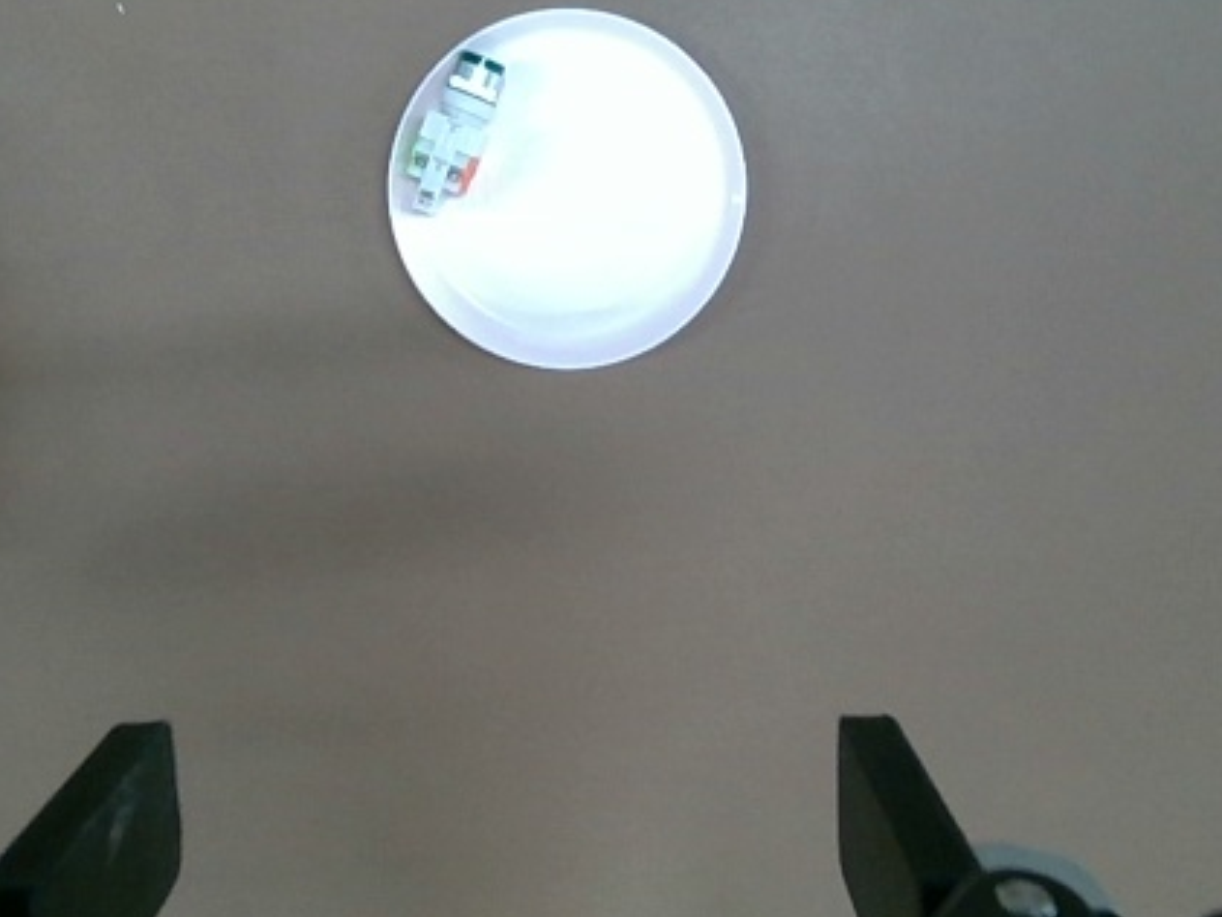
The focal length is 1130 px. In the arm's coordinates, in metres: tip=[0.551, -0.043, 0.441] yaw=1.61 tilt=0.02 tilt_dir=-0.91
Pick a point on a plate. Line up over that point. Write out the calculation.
Plate: at (590, 239)
Going straight down, the gripper lands at: (569, 337)
Gap right in the image ~ 0.012 m
Gap up in the image ~ 0.052 m
Image right, in the arm's axes = (cos(yaw), sin(yaw)) = (cos(1.61), sin(1.61)) = (-0.039, 0.999)
Image up, in the arm's axes = (-sin(yaw), cos(yaw)) = (-0.999, -0.039)
Move = gap right * image right + gap up * image up = 0.012 * (-0.039, 0.999) + 0.052 * (-0.999, -0.039) = (-0.052, 0.010) m
Goal = tip + move = (0.551, -0.043) + (-0.052, 0.010) = (0.499, -0.033) m
Distance to move = sqrt((-0.052)**2 + 0.010**2) = 0.053 m
Lined up before moving (within 0.02 m)? 0.053 >= 0.02, so no
